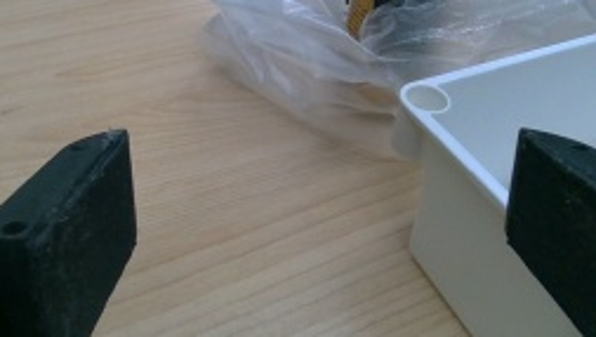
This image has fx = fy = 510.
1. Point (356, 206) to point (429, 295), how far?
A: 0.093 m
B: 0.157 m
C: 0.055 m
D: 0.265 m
C
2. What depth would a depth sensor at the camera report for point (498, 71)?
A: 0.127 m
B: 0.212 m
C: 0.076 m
B
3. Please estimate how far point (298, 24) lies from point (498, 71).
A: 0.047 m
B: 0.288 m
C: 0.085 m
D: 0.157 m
C
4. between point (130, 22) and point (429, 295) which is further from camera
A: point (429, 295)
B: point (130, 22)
B
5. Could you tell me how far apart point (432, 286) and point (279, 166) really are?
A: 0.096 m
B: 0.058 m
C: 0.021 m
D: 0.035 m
A
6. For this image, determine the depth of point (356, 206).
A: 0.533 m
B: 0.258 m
B
